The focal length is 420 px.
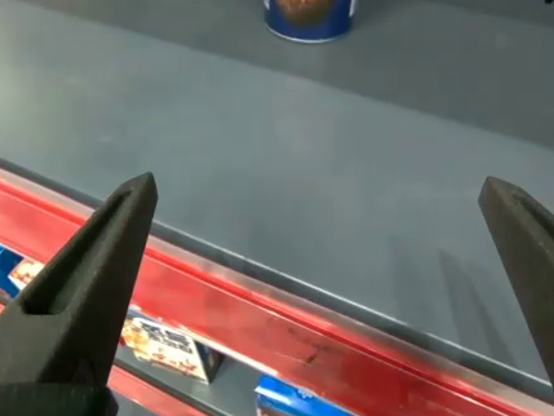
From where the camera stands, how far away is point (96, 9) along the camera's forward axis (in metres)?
0.300

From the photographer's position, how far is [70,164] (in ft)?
0.691

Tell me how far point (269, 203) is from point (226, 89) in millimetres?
88

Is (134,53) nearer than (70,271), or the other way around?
(70,271)

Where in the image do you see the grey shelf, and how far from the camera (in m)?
(332,124), 0.224 m

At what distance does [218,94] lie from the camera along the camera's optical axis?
0.795ft

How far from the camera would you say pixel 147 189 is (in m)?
0.116

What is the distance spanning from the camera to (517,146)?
21.0 cm

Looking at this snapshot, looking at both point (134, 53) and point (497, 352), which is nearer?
point (497, 352)

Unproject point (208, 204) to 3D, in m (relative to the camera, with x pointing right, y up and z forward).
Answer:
(-0.031, 0.001, 0.195)

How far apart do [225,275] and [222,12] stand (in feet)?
0.672

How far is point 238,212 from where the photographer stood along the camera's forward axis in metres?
0.191

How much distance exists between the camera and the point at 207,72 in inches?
10.06

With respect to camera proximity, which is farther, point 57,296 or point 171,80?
point 171,80

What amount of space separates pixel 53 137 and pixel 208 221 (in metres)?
0.102

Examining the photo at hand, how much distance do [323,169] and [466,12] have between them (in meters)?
0.185

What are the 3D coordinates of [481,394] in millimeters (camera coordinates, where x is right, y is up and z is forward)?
(73, -67, 150)

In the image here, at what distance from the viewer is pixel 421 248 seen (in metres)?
0.176
